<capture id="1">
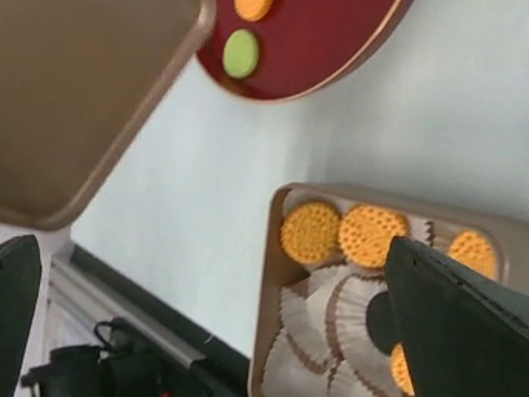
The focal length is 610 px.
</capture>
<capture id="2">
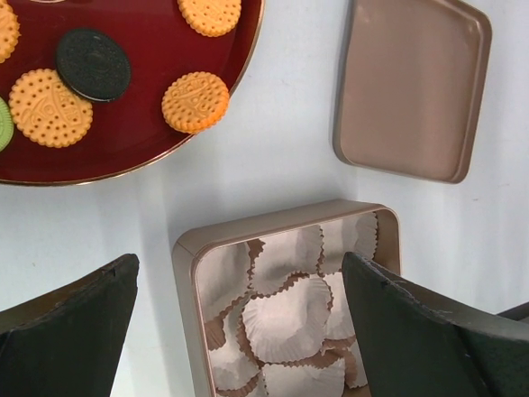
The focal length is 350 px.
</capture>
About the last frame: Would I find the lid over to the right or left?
Right.
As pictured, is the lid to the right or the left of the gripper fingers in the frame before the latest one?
Left.
